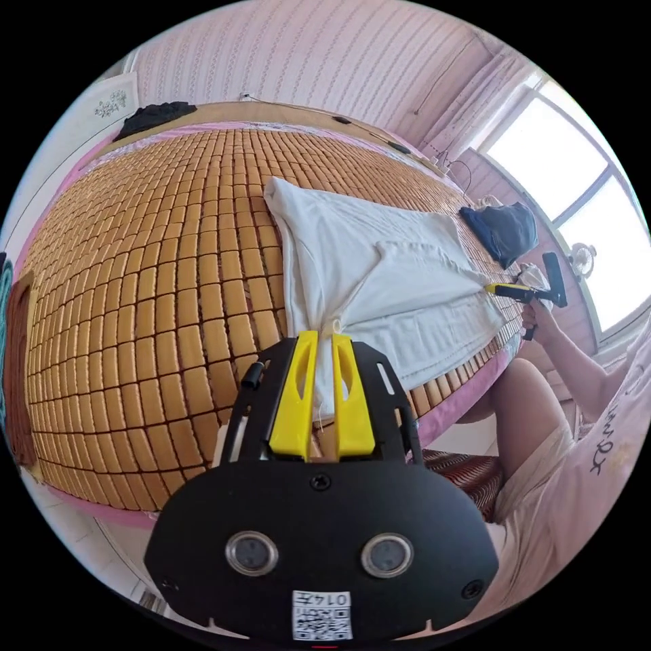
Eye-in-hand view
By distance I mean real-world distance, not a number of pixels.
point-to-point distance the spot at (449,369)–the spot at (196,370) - 29.9 centimetres
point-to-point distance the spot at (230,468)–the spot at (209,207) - 29.5 centimetres
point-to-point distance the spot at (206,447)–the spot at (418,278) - 33.7 centimetres
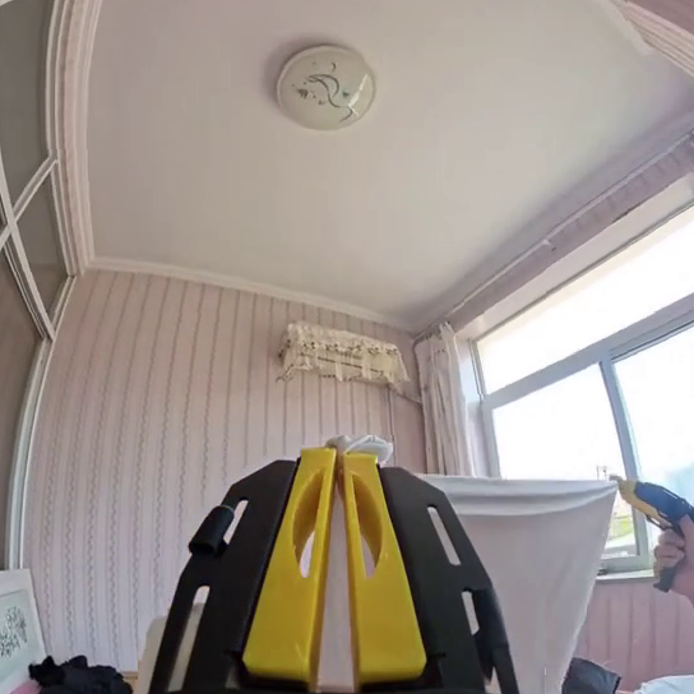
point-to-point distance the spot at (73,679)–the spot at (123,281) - 219.9 centimetres
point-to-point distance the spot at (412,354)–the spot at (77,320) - 244.4 centimetres
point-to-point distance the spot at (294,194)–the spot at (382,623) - 213.6 centimetres
